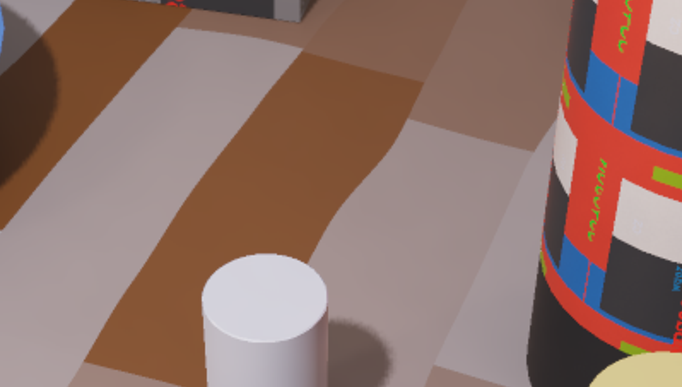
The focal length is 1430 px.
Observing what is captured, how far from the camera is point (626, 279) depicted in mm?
339

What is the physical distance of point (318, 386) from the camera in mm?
353

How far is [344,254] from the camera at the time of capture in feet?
1.431

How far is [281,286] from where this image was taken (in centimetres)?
34.7

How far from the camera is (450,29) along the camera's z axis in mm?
532
